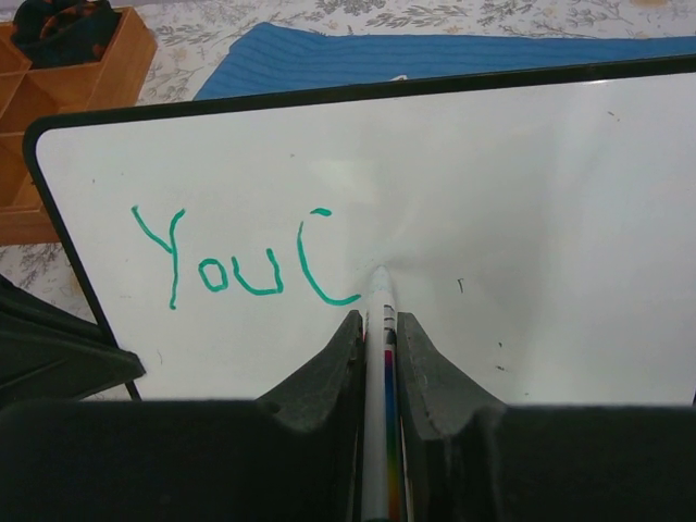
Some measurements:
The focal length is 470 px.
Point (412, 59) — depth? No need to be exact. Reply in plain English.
Around 443 mm.
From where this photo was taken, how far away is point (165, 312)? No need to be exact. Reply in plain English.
It's 245 mm away.
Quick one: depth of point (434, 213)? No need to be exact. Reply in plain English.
About 196 mm from the camera.
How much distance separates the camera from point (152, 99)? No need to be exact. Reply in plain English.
The camera is 510 mm from point (152, 99).
